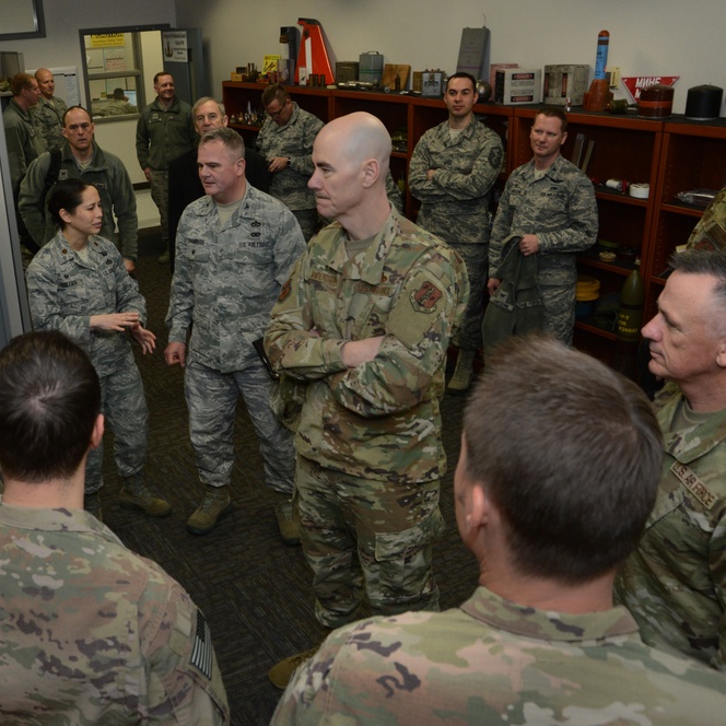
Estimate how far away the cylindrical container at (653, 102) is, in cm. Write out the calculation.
Edge pixels: (637, 100), (673, 100)
Real size ≈ 17.7 cm
Size in pixels = 673 - 637 = 36 px
Focal length ≈ 810 px
Distance from the camera = focal length × real size / size in pixels = 810 × 17.7 / 36 = 398.2 cm
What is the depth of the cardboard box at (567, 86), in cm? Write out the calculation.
Edge pixels: (543, 86), (588, 86)
Real size ≈ 25.5 cm
Size in pixels = 588 - 543 = 45 px
Distance from the camera = focal length × real size / size in pixels = 810 × 25.5 / 45 = 459.0 cm
